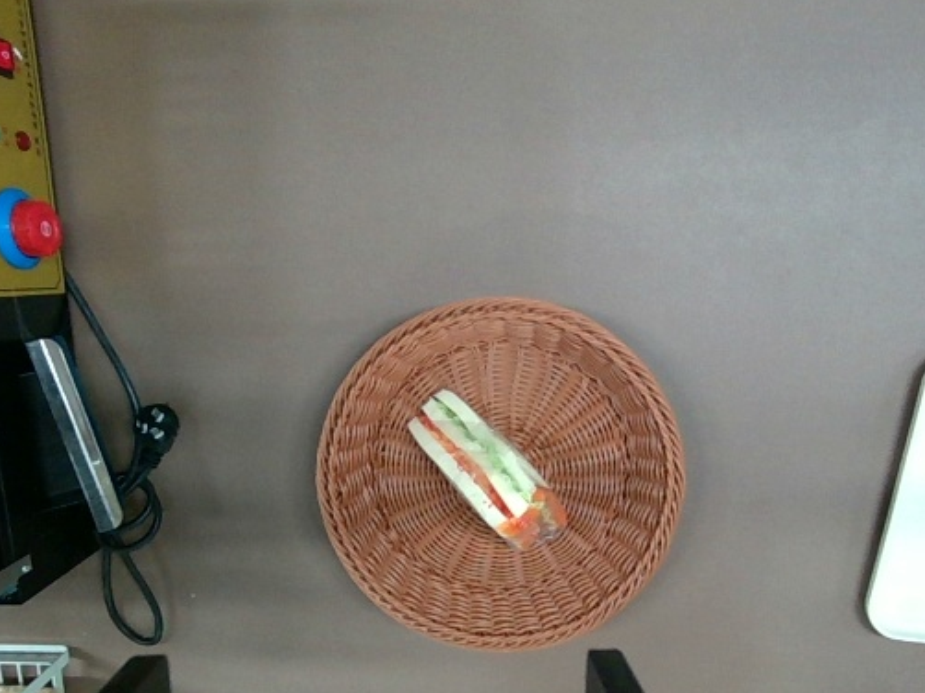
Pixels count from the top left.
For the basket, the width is 11.6in.
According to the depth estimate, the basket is 24.2in from the camera.
